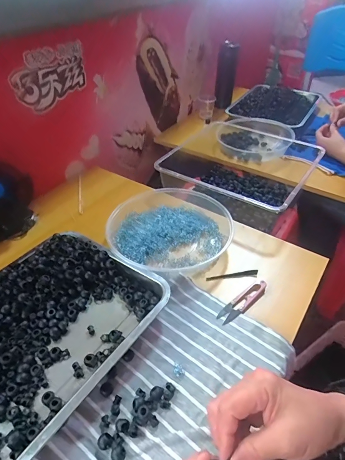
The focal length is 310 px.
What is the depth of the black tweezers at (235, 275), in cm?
51.7
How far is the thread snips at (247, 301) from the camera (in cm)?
47.9
